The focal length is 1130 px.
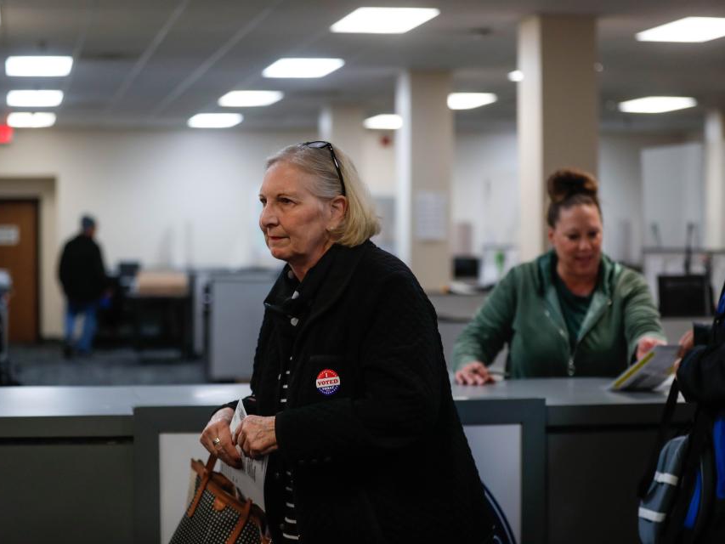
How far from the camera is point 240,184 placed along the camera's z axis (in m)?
17.1

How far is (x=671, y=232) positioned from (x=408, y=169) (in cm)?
280

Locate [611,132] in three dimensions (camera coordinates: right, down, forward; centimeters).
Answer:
(395, -222, 1802)

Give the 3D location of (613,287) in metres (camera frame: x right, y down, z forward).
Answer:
(0.80, 0.05, 3.64)

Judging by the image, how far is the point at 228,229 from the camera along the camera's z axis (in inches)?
675

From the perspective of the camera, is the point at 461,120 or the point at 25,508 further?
the point at 461,120

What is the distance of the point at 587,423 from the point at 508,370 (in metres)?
0.82

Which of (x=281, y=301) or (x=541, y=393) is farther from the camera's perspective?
(x=541, y=393)

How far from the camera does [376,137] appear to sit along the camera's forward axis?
17.6 metres

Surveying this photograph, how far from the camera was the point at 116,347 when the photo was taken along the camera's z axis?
1527 centimetres

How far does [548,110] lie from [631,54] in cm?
232

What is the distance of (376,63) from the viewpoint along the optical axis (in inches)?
416

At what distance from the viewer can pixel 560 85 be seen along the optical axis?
826 centimetres

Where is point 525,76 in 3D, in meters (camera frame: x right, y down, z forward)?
(1.21, -1.45, 8.44)

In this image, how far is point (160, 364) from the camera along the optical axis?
12967 millimetres

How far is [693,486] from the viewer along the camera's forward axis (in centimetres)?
222

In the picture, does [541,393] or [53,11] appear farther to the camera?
[53,11]

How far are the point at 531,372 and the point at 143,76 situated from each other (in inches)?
331

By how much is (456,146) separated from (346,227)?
15990 mm

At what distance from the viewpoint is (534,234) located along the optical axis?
27.5ft

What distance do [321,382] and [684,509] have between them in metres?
0.77

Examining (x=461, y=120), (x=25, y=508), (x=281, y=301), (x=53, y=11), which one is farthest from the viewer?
(x=461, y=120)

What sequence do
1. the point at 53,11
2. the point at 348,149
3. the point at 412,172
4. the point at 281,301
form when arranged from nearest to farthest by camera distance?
the point at 281,301 < the point at 53,11 < the point at 412,172 < the point at 348,149
